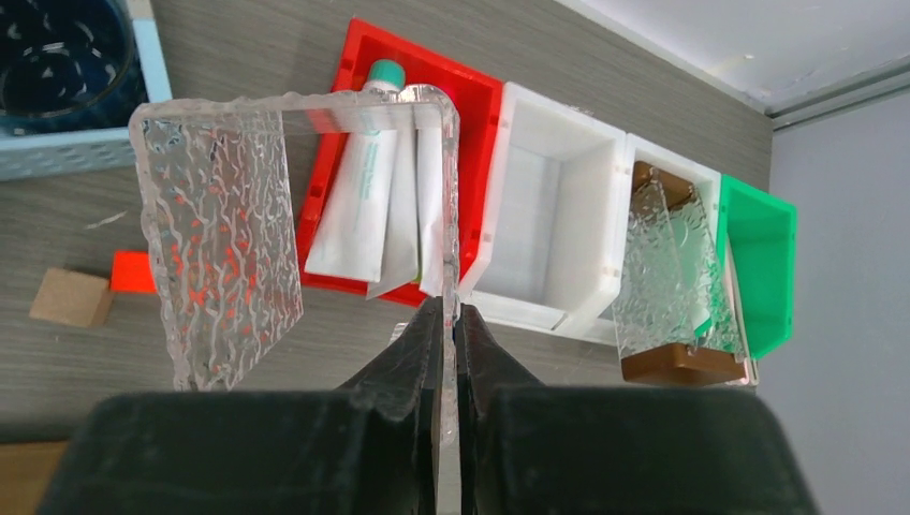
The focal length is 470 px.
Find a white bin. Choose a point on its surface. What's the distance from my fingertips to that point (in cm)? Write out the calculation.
Where the fingertips would meet: pixel (447, 311), depth ≈ 14.9 cm
White bin: pixel (541, 278), depth ≈ 44.1 cm
Ahead = object depth - fingertip depth = 44.1 - 14.9 = 29.2 cm
Right of the fingertips ≈ 8.2 cm
Down from the fingertips ≈ 0.1 cm
Distance = sqrt(ahead^2 + right^2 + down^2) = sqrt(29.2^2 + 8.2^2 + 0.1^2) = 30.3 cm
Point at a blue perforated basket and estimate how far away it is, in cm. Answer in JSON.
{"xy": [68, 152], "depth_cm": 25.6}
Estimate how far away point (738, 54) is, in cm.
54.6
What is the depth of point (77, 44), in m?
0.29
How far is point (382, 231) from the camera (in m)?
0.31
